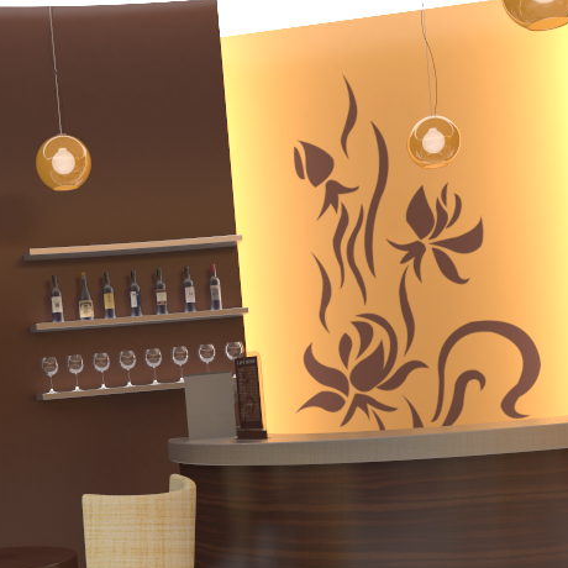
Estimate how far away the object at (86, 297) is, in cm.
674.8
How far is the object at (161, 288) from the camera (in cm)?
680.7
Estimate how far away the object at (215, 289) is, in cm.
683.3
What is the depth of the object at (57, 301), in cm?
669.5
